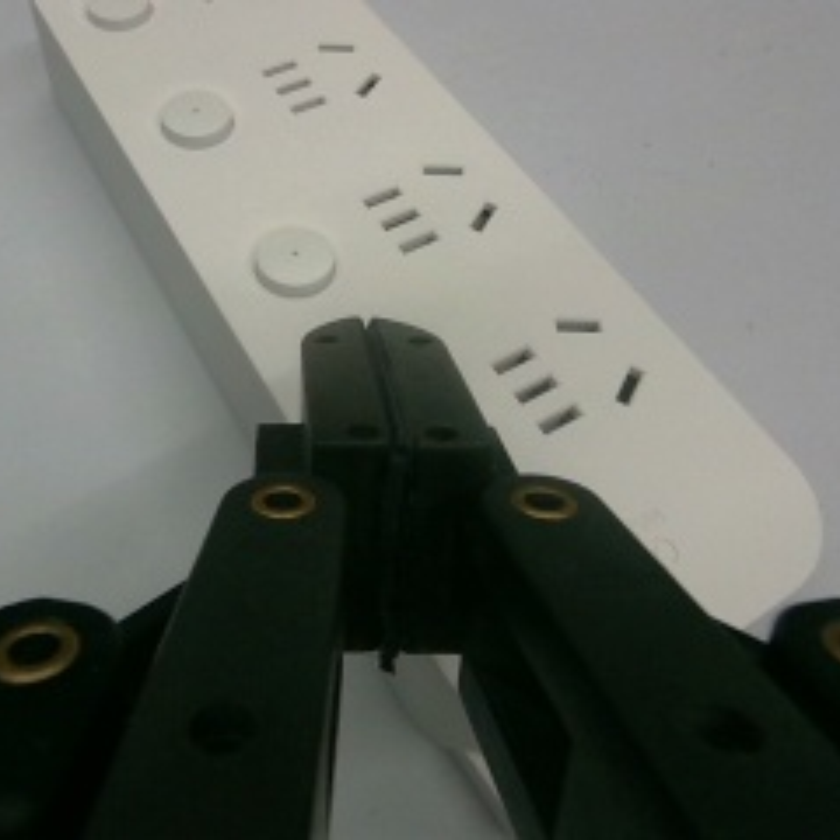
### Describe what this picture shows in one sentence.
A black robotic gripper with brass-coloured rings at its joints is positioned over a white power strip with several sockets and round buttons, lying on a plain pale surface.

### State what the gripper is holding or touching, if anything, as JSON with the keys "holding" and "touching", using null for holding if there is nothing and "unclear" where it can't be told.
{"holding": null, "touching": "unclear"}

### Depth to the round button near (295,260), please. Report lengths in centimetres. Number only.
13.9

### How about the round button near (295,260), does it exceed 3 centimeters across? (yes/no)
no

